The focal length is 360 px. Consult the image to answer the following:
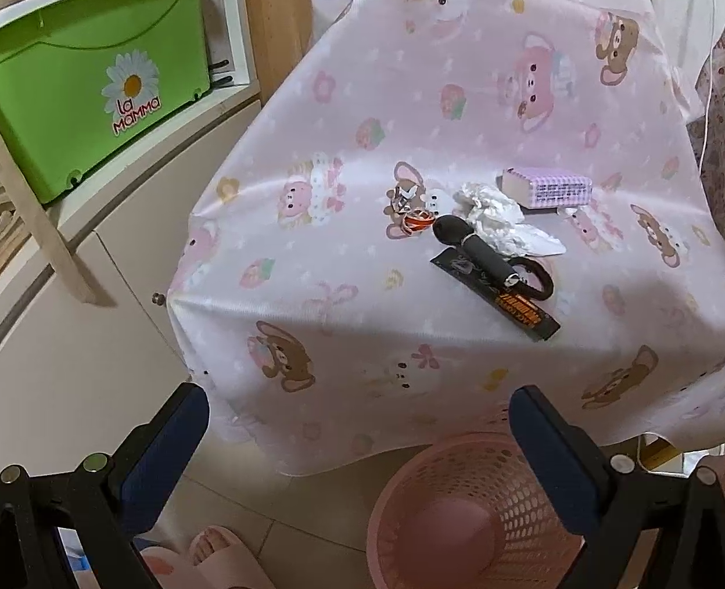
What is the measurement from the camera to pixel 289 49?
638 millimetres

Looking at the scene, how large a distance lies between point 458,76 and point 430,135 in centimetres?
6.2

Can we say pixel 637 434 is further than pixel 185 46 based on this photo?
No

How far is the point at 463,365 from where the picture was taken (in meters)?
0.225

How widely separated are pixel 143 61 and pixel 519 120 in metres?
0.504

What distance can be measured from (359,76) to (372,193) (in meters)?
0.107

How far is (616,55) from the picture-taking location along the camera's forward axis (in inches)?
8.26

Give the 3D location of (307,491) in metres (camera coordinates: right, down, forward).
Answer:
(-0.089, 0.325, 0.519)

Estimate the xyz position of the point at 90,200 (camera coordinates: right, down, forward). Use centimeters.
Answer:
(-32.7, -11.1, 32.5)

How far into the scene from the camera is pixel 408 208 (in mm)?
295

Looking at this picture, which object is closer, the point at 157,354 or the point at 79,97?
the point at 79,97

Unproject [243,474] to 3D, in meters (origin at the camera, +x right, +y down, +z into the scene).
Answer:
(-0.202, 0.312, 0.534)

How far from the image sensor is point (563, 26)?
0.206 meters

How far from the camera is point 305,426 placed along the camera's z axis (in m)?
0.325

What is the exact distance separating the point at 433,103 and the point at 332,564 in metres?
0.618

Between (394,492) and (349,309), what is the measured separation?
232mm

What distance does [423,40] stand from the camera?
24.0 cm

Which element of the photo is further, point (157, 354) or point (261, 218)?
point (157, 354)

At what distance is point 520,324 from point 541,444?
0.470 ft

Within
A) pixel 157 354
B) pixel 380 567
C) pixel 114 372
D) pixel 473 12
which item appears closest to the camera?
pixel 473 12

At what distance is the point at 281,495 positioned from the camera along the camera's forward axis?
514mm

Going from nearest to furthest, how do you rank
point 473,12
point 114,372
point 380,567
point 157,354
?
1. point 473,12
2. point 380,567
3. point 114,372
4. point 157,354

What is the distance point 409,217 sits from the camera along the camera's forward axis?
0.285 m
